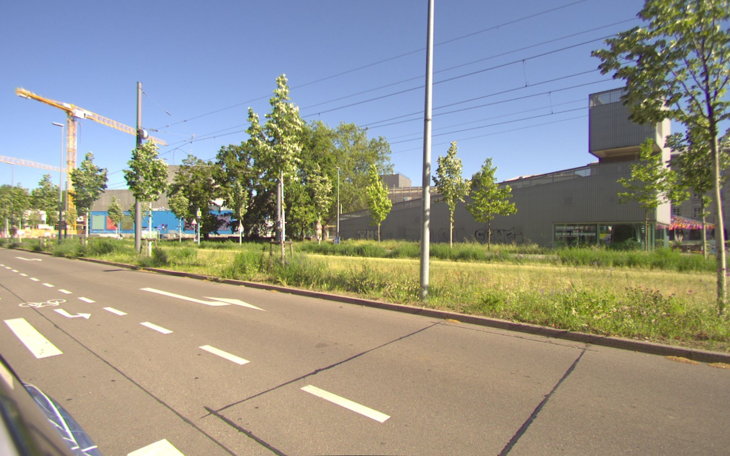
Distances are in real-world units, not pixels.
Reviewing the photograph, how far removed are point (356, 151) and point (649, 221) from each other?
48635mm

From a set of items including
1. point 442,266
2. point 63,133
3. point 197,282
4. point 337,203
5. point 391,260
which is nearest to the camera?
point 197,282

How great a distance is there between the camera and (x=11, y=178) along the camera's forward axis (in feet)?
132

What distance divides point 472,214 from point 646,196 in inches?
650

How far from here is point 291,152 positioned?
1165cm

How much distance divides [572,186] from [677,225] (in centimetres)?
1609

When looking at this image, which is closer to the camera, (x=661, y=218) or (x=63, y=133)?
(x=63, y=133)

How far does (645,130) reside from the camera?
98.2ft

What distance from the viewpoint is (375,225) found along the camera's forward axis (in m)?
41.5

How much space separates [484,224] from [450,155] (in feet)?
68.2

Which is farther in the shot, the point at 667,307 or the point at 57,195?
the point at 57,195

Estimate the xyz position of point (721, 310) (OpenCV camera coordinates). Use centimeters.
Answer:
(537, 121, 563)

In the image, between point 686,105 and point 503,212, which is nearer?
point 686,105

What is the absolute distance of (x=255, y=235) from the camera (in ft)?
212

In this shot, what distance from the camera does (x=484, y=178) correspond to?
32580 millimetres

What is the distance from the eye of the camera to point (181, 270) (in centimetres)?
1316

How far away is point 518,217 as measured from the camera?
3674 cm

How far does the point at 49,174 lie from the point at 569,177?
44.6 meters

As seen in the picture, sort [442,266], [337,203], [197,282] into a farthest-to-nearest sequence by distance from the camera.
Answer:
1. [337,203]
2. [442,266]
3. [197,282]

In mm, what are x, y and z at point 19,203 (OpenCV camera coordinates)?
(-34035, -2286, 38036)

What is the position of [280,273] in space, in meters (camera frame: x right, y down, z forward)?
(-2.05, 1.19, 9.87)

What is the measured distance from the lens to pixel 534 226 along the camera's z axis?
117 feet

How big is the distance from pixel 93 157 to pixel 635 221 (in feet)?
130
